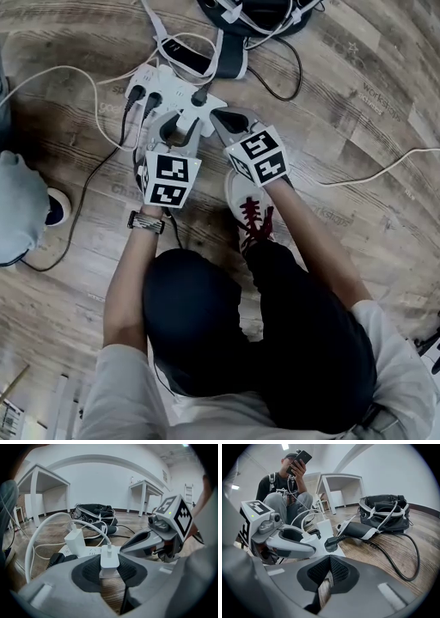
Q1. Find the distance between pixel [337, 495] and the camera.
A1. The depth is 2.128 m.

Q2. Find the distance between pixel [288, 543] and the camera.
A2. The depth is 0.075 m.

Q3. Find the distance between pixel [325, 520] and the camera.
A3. The depth is 0.187 m.

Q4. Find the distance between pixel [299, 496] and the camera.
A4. The depth is 0.363 m.

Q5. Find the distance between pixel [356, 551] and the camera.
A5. The depth is 0.139 m.

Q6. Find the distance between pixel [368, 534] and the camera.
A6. The depth is 0.093 m.

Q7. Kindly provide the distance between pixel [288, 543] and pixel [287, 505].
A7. About 0.462 m, straight-line.

